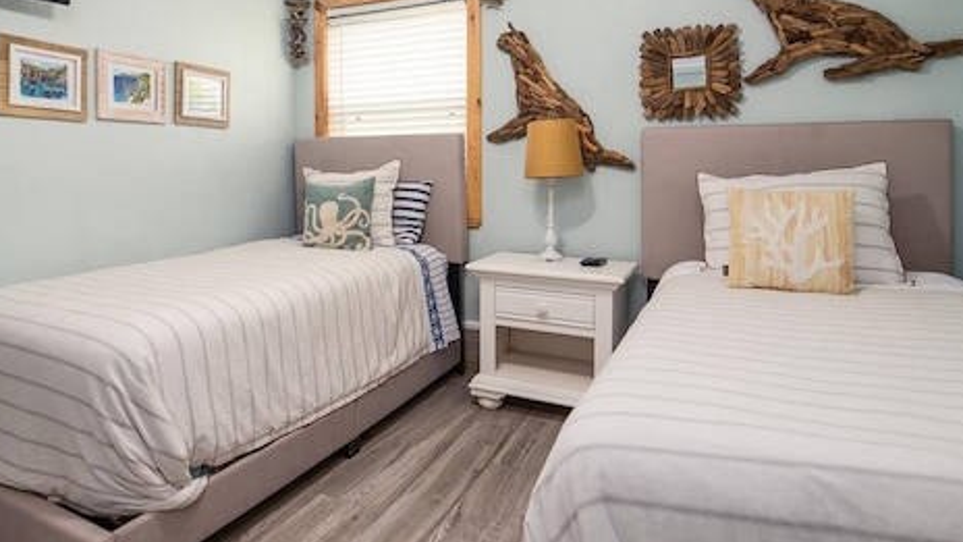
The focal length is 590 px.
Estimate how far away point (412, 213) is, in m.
3.168
